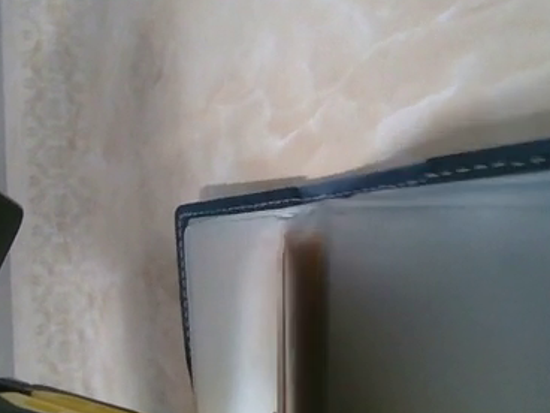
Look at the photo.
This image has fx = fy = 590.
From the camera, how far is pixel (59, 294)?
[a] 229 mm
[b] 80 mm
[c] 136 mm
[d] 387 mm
d

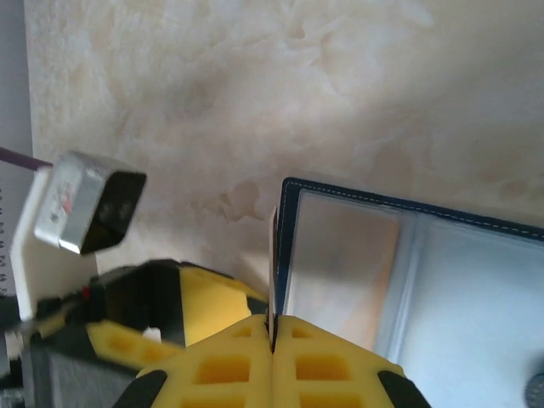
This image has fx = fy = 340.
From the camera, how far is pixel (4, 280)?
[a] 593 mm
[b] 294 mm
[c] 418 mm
a

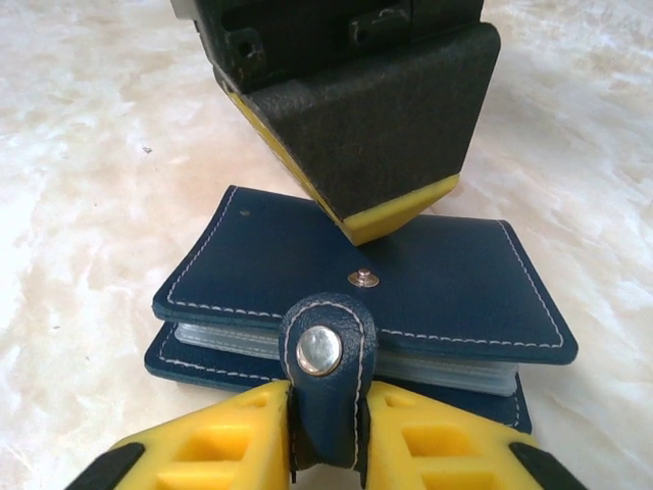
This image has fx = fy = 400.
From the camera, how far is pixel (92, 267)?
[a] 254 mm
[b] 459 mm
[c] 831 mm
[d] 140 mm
d

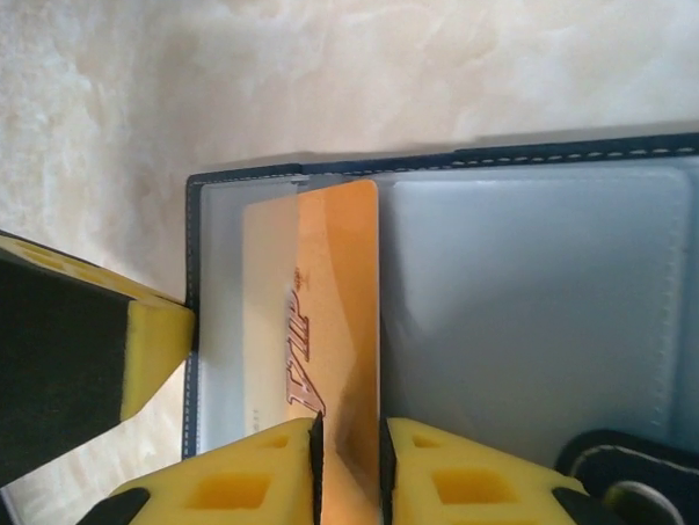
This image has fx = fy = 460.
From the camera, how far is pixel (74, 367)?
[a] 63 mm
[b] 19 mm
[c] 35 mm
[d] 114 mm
d

